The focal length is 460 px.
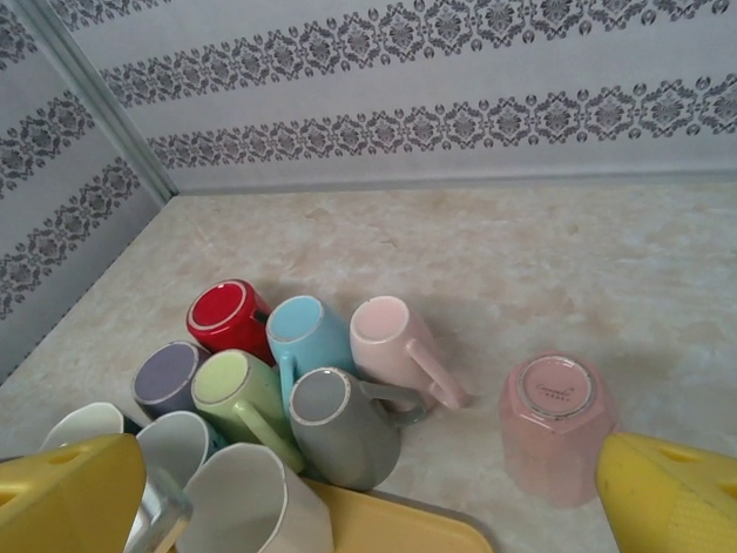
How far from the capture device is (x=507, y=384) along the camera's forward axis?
0.312 m

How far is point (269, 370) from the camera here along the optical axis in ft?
1.393

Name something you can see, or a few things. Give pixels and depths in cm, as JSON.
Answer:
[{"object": "pink mug", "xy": [556, 423], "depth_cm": 28.4}]

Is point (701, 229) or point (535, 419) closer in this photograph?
point (535, 419)

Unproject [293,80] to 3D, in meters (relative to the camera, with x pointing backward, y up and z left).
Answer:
(-0.675, 0.286, 0.109)

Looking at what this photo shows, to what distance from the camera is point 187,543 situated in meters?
0.305

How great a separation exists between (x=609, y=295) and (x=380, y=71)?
0.402 metres

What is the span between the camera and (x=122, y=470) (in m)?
0.086

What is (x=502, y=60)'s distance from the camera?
1.822 feet

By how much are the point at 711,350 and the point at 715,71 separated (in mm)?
304

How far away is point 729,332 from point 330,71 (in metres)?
0.556

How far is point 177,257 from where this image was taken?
75.4 centimetres

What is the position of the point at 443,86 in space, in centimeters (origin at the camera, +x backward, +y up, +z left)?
(-60.5, 24.9, -9.8)

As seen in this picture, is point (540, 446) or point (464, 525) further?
point (464, 525)

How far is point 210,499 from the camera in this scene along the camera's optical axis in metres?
0.330

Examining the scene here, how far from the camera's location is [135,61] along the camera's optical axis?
2.453 ft

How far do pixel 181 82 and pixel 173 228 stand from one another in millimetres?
245

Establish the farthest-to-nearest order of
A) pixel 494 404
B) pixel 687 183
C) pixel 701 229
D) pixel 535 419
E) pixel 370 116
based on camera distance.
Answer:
pixel 370 116
pixel 687 183
pixel 701 229
pixel 494 404
pixel 535 419
